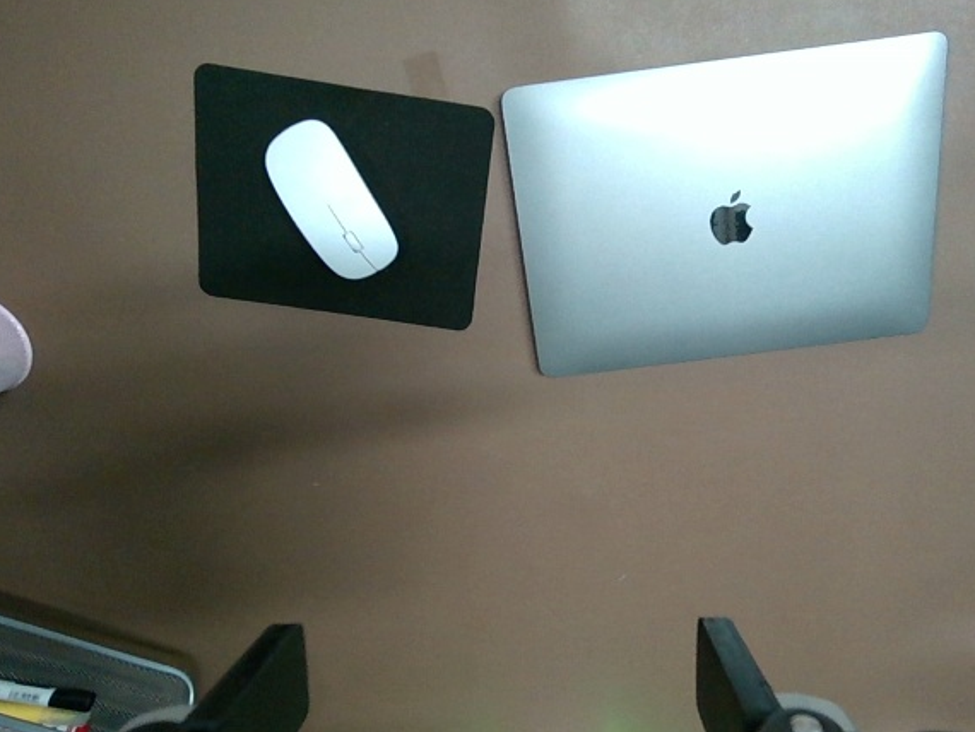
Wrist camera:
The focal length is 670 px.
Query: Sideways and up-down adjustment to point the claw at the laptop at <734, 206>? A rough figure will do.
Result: right: 6 inches / up: 6 inches
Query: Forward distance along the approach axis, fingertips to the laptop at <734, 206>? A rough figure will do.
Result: about 13 inches
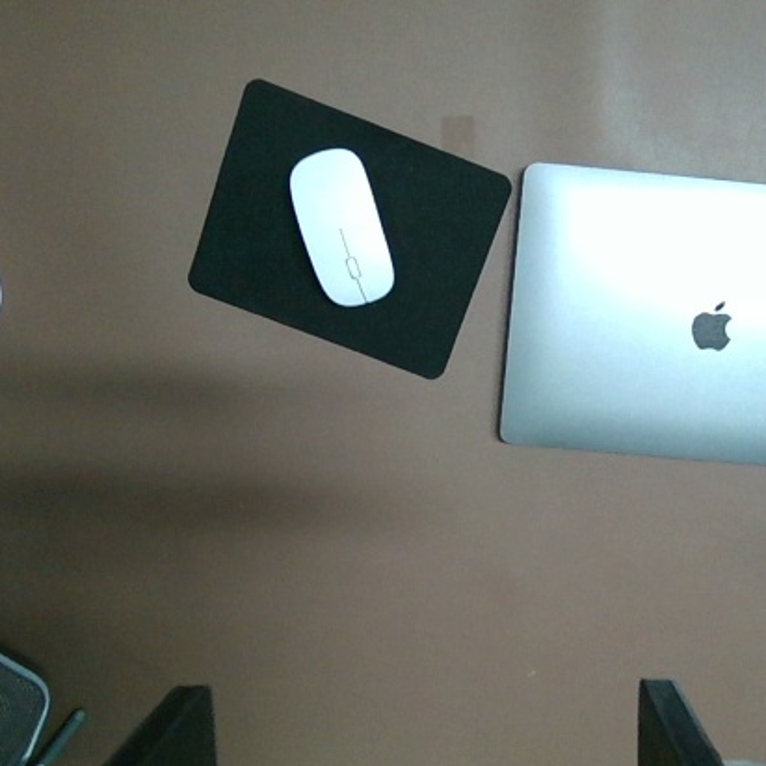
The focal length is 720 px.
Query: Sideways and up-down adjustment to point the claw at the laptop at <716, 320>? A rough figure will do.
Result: right: 8 inches / up: 4 inches
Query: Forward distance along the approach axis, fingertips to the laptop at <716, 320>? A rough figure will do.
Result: about 15 inches
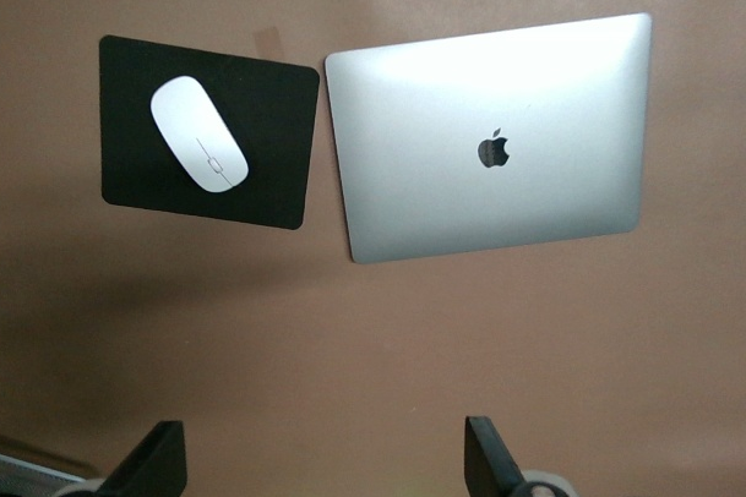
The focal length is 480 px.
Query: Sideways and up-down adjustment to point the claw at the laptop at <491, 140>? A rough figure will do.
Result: right: 6 inches / up: 6 inches
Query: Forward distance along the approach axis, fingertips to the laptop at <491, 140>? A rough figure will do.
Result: about 12 inches
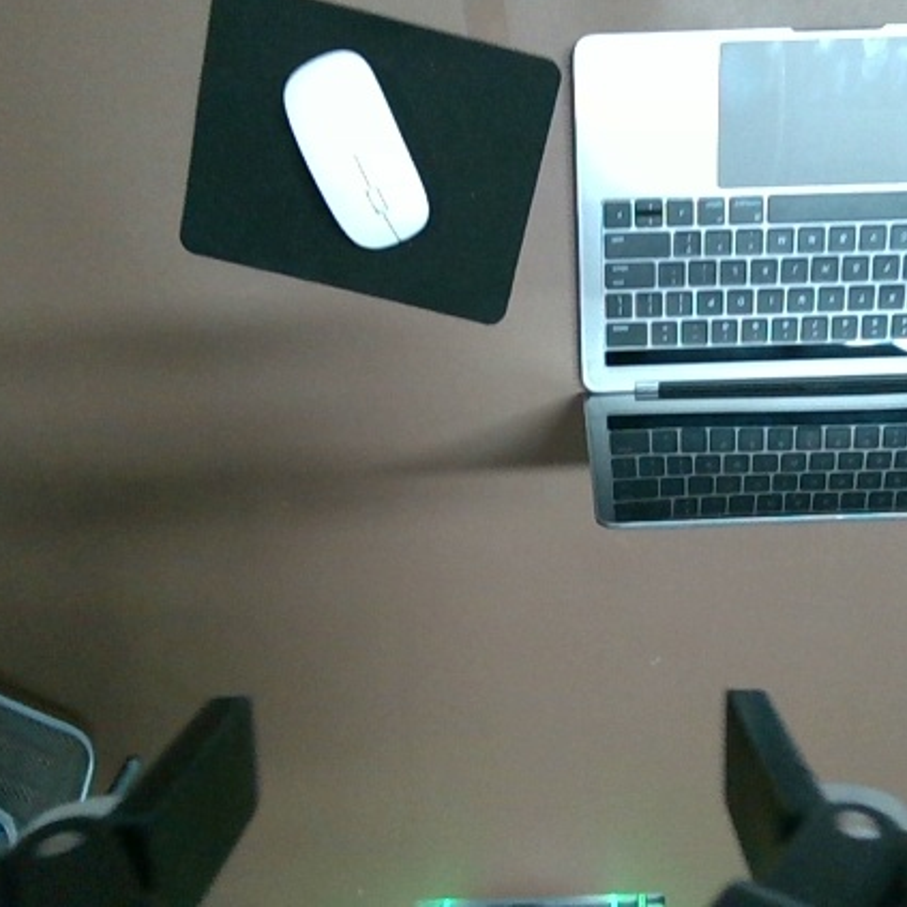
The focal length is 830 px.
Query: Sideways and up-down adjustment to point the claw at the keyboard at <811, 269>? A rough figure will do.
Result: right: 7 inches / up: 4 inches
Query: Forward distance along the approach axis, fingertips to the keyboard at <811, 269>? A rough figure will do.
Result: about 14 inches
